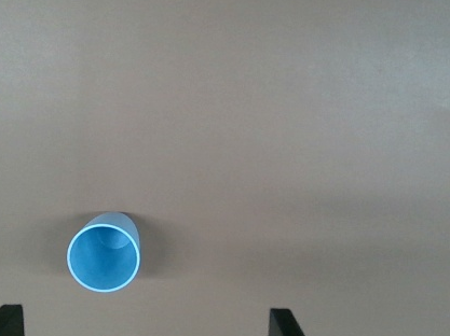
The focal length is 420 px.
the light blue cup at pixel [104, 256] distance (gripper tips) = 15.2 inches
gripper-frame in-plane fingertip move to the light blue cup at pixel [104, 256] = left 3.2 inches / down 4.0 inches
